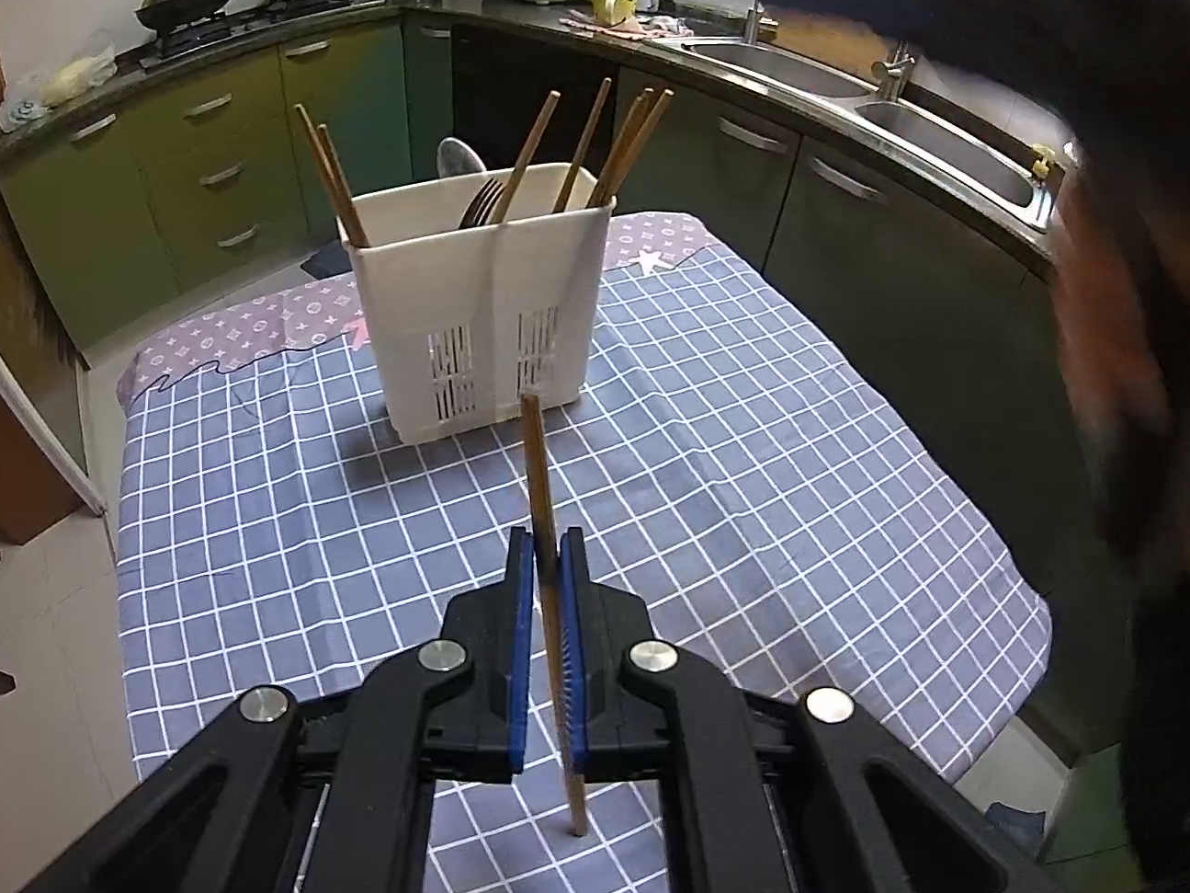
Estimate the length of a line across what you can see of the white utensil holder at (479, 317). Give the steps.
Real span ≈ 13.6 cm
Edge pixels: (367, 325), (602, 263)
Apparent span = √((602 - 367)² + (325 - 263)²) = 243 px
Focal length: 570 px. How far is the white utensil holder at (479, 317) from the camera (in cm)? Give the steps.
Depth = focal length · real span / apparent span = 570 · 13.6 / 243 = 31.9 cm
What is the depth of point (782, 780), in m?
0.061
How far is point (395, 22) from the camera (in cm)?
138.8
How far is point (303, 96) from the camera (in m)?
1.379
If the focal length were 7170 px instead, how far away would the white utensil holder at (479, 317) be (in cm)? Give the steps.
Depth = focal length · real span / apparent span = 7170 · 13.6 / 243 = 401.3 cm
